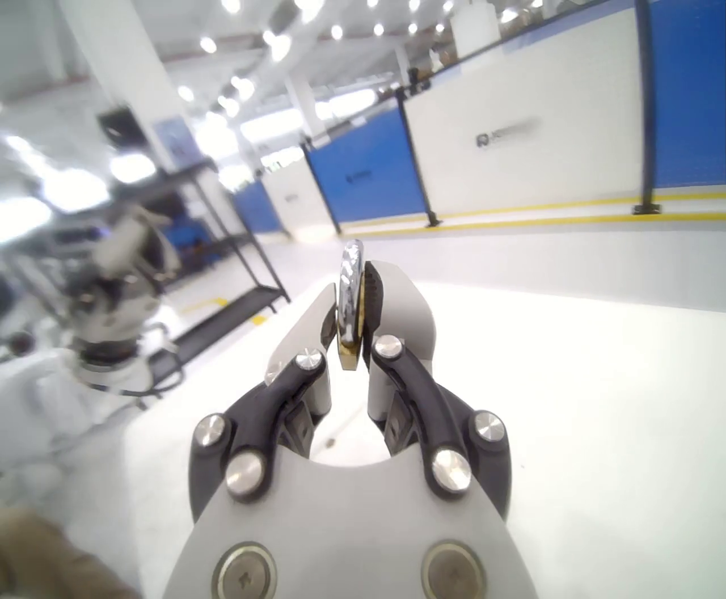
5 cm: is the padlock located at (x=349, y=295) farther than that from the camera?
Yes
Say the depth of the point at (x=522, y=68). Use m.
1.524 m or so.
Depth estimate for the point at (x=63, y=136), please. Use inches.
Approximately 123.6 in.
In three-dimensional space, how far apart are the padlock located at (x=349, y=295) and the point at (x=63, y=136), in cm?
Somewhere around 515.3 cm.
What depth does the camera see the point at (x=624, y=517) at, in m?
Its depth is about 0.181 m.
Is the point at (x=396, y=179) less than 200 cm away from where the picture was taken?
No
